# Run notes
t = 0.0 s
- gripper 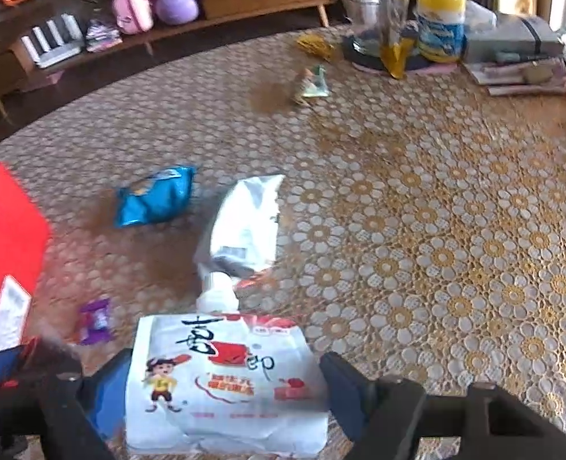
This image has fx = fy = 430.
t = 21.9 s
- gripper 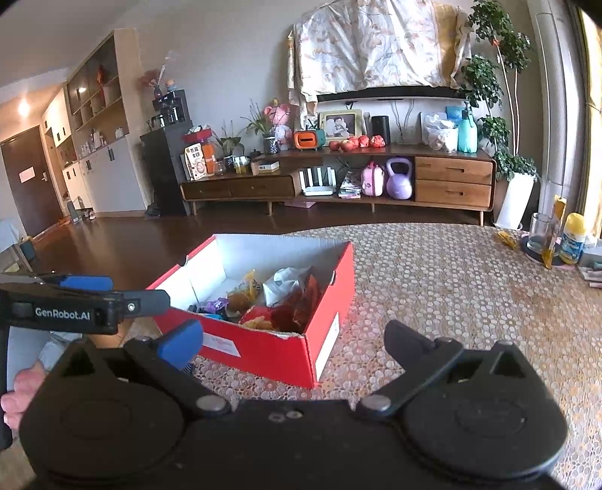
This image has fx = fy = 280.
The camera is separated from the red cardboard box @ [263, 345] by 0.303 meters.
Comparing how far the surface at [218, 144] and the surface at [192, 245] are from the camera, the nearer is the surface at [192, 245].
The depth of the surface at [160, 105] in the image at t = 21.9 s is 2.252 meters.
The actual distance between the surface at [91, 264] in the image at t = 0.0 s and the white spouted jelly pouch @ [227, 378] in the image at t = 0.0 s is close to 0.306 meters.
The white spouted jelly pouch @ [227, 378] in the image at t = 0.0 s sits 0.123 meters from the camera.
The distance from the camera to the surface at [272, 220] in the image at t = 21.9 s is 2.110 meters.
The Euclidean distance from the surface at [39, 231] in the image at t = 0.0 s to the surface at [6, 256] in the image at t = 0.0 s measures 0.067 meters.
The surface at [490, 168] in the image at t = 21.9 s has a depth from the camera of 1.285 meters.
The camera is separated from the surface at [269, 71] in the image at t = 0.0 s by 0.552 meters.
